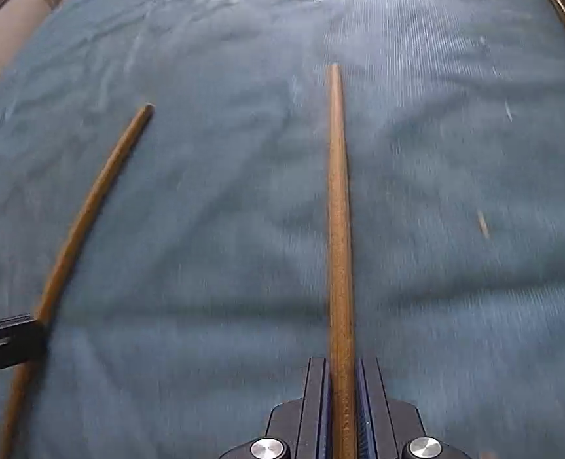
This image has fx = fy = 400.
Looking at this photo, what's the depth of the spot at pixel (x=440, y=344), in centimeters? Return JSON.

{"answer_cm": 12.0}

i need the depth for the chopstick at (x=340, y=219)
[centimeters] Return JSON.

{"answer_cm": 14.9}

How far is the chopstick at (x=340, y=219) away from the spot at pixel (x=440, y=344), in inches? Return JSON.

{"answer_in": 2.3}

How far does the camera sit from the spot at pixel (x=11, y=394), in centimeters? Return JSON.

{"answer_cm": 16.3}

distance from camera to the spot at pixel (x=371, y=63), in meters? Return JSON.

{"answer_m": 0.196}

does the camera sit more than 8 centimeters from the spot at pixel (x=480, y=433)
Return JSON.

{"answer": true}

